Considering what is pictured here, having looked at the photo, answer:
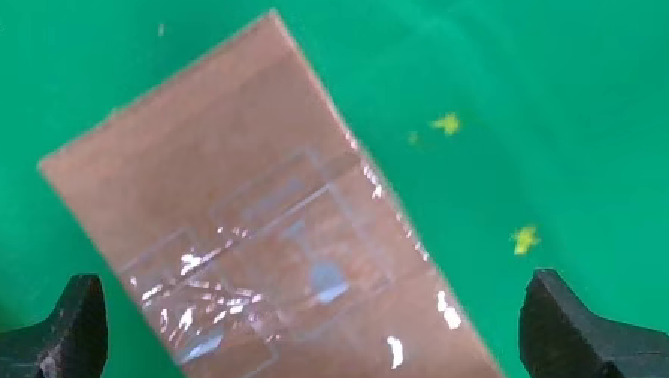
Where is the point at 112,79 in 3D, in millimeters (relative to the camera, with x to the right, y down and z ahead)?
(-115, -56, 332)

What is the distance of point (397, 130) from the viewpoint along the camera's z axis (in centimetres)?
36.2

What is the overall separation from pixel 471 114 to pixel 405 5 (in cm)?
6.8

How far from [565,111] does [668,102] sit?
0.202 feet

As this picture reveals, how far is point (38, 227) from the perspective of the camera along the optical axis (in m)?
0.331

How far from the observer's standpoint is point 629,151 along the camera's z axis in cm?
38.8

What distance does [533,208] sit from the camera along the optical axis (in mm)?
379

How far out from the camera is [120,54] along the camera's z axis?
1.091 feet

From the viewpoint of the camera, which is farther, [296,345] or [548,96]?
[548,96]

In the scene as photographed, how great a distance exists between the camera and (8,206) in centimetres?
32.7

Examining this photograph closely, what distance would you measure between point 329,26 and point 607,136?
0.168 meters

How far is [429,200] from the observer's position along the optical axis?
1.207 feet

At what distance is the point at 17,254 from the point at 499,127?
0.888 feet

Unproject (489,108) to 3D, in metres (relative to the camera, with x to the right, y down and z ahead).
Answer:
(0.083, -0.043, 0.371)

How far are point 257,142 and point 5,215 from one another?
0.690 feet

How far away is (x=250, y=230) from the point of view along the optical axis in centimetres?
18.2

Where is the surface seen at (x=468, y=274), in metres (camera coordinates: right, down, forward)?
(0.075, 0.049, 0.375)

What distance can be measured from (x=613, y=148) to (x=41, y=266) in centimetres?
32.3

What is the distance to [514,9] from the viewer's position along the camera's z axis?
1.215 feet
